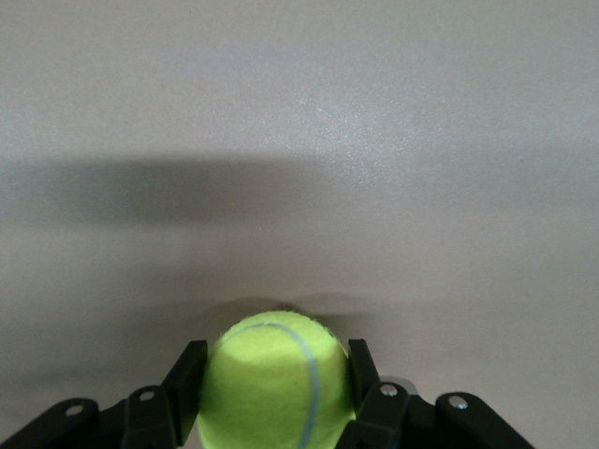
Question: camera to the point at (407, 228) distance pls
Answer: Somewhere near 17 centimeters.

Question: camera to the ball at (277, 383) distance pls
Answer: Somewhere near 13 centimeters.

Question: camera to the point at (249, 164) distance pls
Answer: Somewhere near 16 centimeters.

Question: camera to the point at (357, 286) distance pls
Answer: Somewhere near 17 centimeters.

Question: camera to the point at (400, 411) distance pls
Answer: Somewhere near 10 centimeters.

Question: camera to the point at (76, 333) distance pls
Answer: Somewhere near 16 centimeters.

